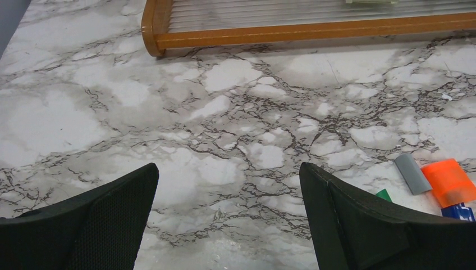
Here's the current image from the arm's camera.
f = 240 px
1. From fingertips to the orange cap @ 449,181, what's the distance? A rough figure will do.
approx. 16 cm
